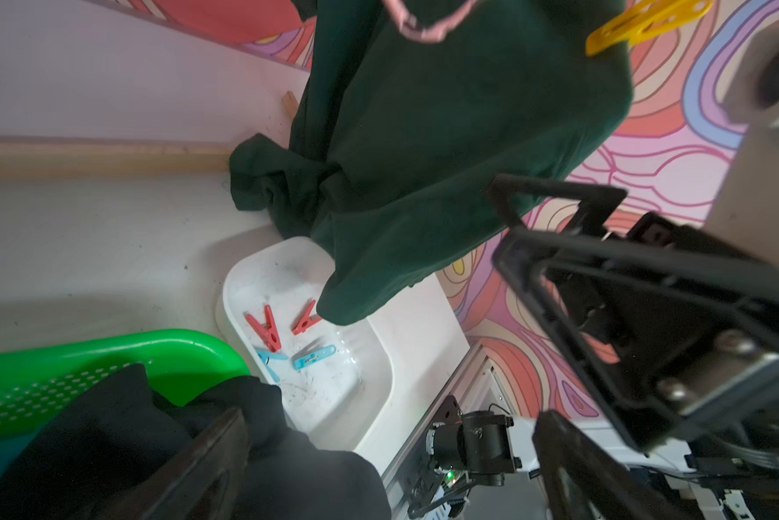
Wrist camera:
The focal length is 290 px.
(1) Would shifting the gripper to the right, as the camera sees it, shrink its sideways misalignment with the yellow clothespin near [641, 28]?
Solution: yes
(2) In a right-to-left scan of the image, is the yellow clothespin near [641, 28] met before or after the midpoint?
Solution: before
